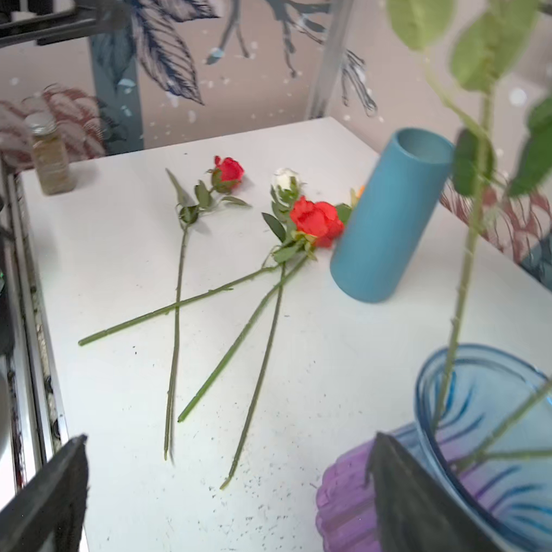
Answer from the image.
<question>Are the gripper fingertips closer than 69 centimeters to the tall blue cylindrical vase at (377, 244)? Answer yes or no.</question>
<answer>Yes.</answer>
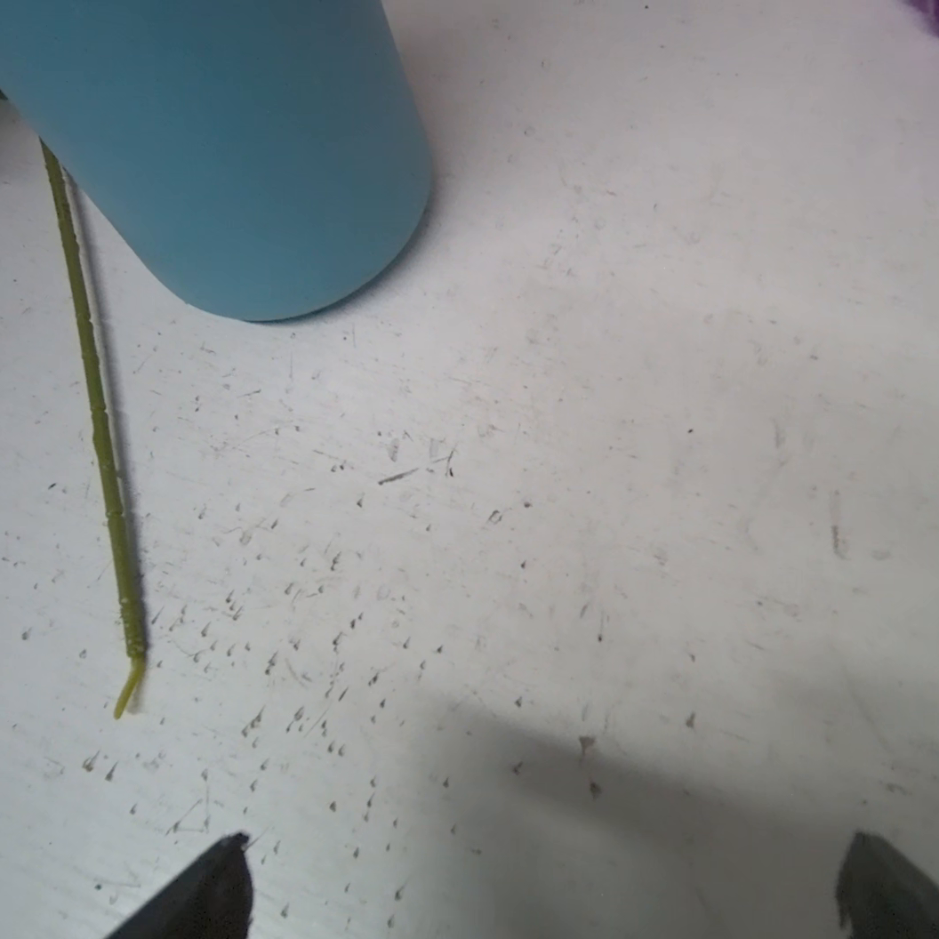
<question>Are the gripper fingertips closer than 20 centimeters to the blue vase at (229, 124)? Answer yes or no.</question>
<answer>Yes.</answer>
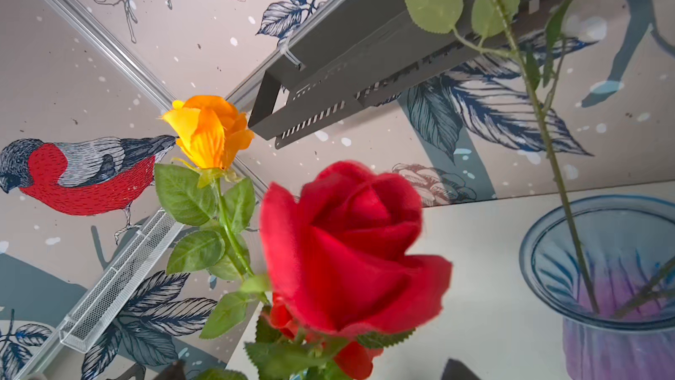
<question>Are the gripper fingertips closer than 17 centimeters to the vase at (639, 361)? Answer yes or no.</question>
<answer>No.</answer>
